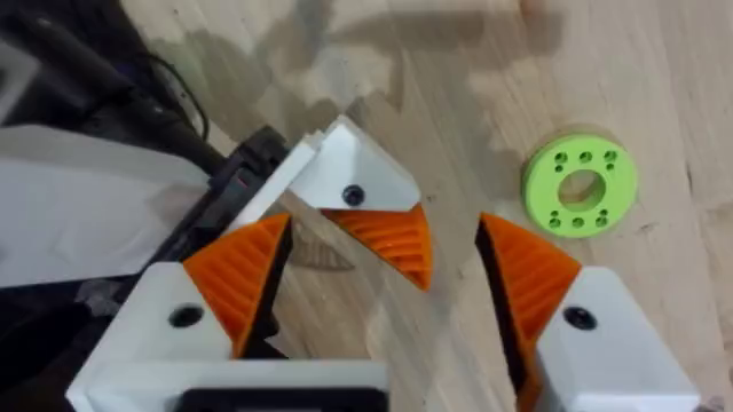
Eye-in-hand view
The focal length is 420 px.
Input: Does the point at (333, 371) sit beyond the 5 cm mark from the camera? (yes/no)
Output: Yes.
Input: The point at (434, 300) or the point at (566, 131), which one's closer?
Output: The point at (566, 131).
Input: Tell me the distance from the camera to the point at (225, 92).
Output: 36.0 cm.
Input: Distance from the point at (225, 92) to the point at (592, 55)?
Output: 30.2 cm.
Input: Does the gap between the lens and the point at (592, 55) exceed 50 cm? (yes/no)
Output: No.
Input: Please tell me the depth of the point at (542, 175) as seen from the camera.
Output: 34.5 cm.
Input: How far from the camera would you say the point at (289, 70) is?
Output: 34.9 cm.
